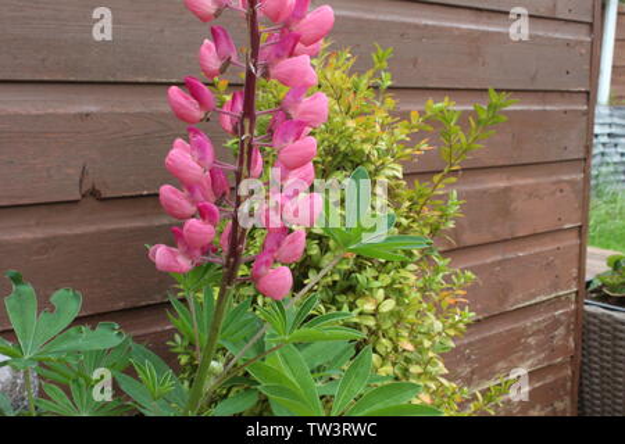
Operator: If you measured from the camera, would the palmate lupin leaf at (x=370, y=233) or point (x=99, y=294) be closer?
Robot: Pretty sure it's the palmate lupin leaf at (x=370, y=233).
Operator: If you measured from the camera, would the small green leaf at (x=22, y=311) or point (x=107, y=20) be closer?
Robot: Pretty sure it's the small green leaf at (x=22, y=311).
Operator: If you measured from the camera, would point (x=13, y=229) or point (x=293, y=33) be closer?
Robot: Pretty sure it's point (x=293, y=33).
